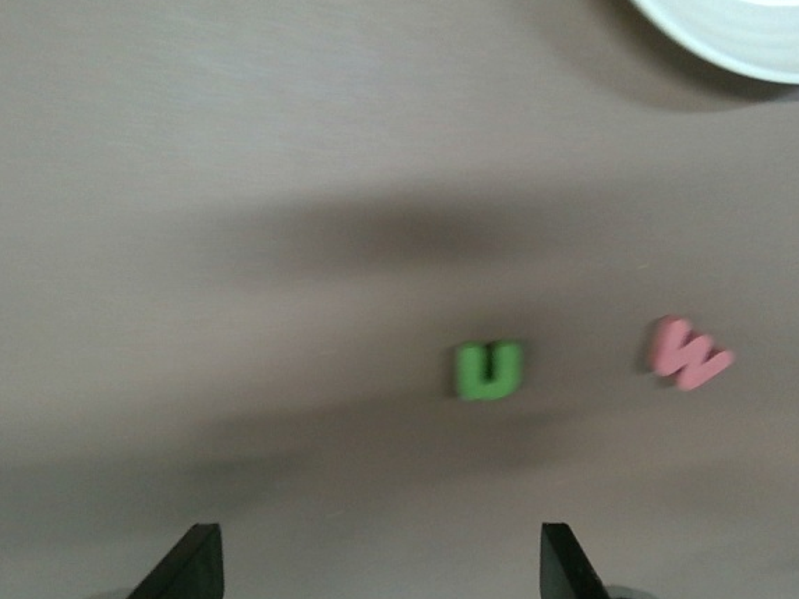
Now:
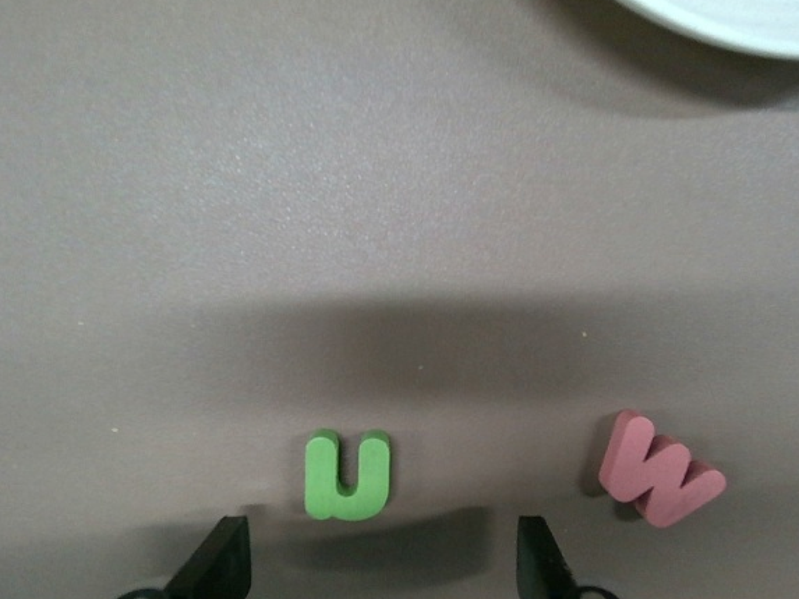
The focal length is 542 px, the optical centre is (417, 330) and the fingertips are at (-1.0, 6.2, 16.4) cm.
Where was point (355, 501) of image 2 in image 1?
[493, 387]
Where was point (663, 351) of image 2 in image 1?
[694, 274]
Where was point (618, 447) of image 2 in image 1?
[663, 341]
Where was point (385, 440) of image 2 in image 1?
[519, 346]
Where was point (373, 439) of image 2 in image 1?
[509, 346]
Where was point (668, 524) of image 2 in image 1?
[693, 387]
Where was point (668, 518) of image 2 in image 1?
[694, 384]
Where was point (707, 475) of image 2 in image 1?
[722, 353]
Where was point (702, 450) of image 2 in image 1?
[719, 337]
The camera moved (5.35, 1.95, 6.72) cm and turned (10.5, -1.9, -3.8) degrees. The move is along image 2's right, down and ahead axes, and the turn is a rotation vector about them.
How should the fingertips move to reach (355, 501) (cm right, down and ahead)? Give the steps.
In image 1: (493, 387)
Lens distortion: small
Corrected for the turn = (493, 387) rotated by (-10.5, 1.9, 3.8) degrees = (507, 497)
Parallax in x = 507 - 355 = 152 px
Pixels from centre = 507 - 417 = 90 px
Depth = (focal length * move right - pixels from centre * move ahead) / parallax = (542 * 5.35 - 90 * 6.72) / 152 = (2899.7 - 604.8) / 152 = 2294.9 / 152 = 15.1 cm
Right of the camera = (x - centre x) * depth / focal length = (355 - 417) * 15.1 / 542 = -1.7 cm
Down from the camera = (y - centre y) * depth / focal length = (501 - 330) * 15.1 / 542 = 4.8 cm
Offset = (right, down, depth) - fingertips = (-1.7, 4.8, 15.1) - (-1.0, 6.2, 16.4) = (-0.7, -1.4, -1.3) cm
Between the fingers? maybe
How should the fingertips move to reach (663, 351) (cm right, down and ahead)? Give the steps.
In image 1: (694, 274)
Lens distortion: small
Corrected for the turn = (694, 274) rotated by (-10.5, 1.9, 3.8) degrees = (717, 393)
Parallax in x = 717 - 663 = 54 px
Pixels from centre = 717 - 417 = 300 px
Depth = (focal length * move right - pixels from centre * move ahead) / parallax = (542 * 5.35 - 300 * 6.72) / 54 = (2899.7 - 2016) / 54 = 883.7 / 54 = 16.4 cm
Right of the camera = (x - centre x) * depth / focal length = (663 - 417) * 16.4 / 542 = 7.4 cm
Down from the camera = (y - centre y) * depth / focal length = (351 - 330) * 16.4 / 542 = 0.6 cm
Offset = (right, down, depth) - fingertips = (7.4, 0.6, 16.4) - (-1.0, 6.2, 16.4) = (8.4, -5.6, 0.0) cm
Between the fingers? no
